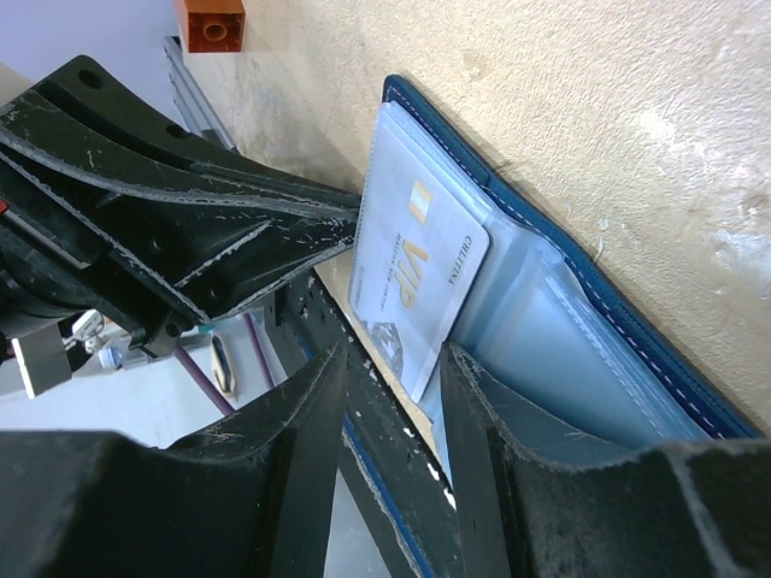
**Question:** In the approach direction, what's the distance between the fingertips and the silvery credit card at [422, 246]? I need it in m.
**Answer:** 0.019

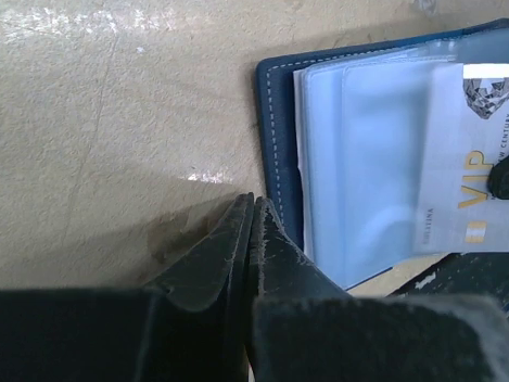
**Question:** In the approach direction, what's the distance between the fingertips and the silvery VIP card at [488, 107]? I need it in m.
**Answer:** 0.037

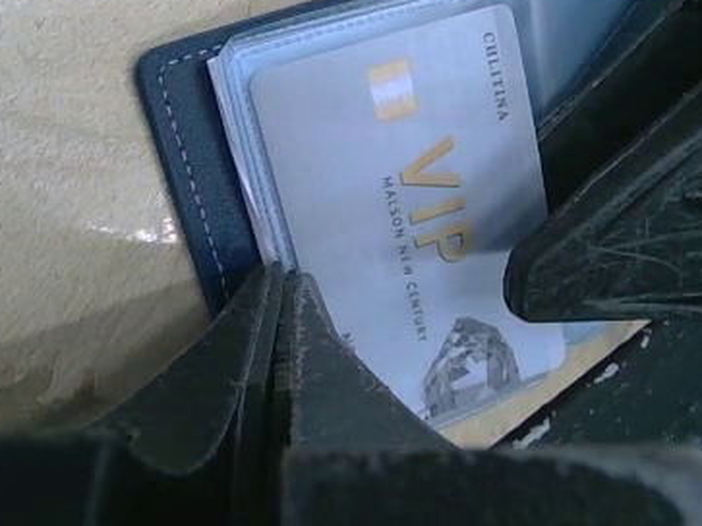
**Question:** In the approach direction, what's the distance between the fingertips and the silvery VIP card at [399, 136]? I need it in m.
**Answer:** 0.020

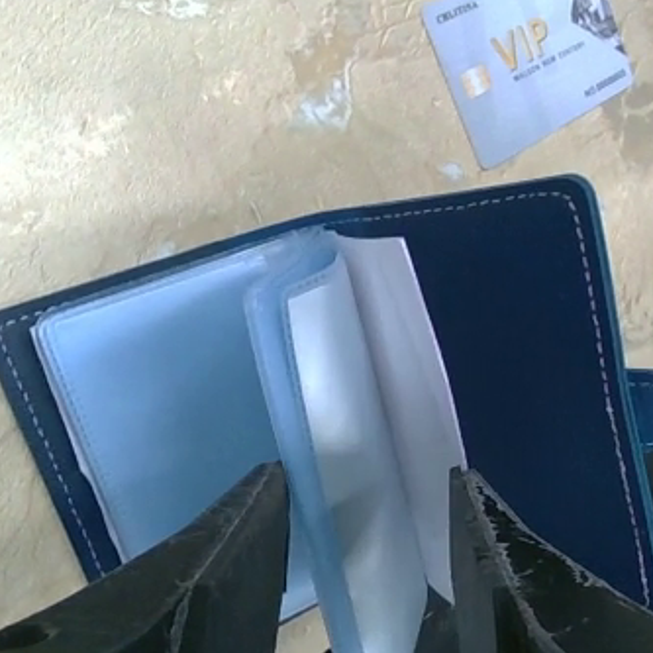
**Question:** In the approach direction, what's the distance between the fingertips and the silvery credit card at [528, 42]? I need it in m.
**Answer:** 0.168

